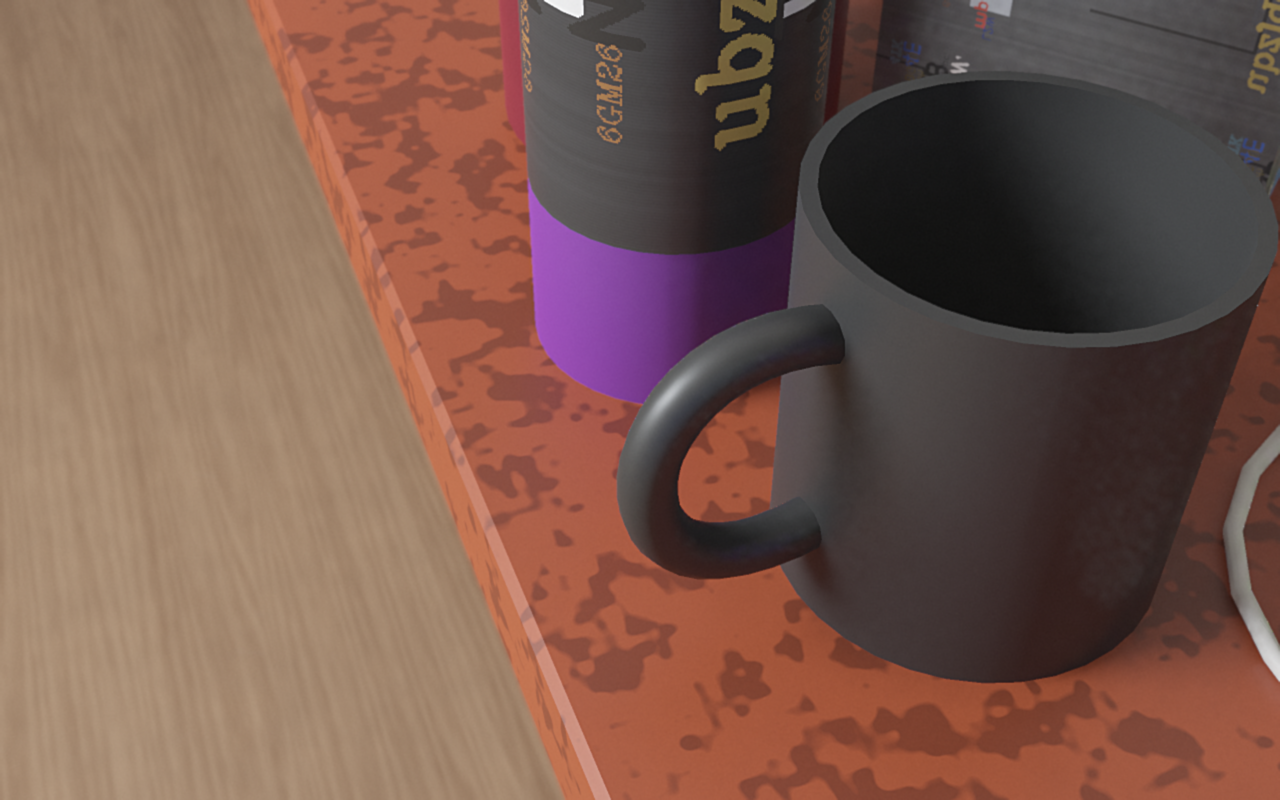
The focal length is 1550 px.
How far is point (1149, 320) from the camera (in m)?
0.285
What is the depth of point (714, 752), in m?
0.263
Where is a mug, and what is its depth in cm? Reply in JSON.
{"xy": [960, 425], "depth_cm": 23.4}
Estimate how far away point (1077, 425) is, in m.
0.231
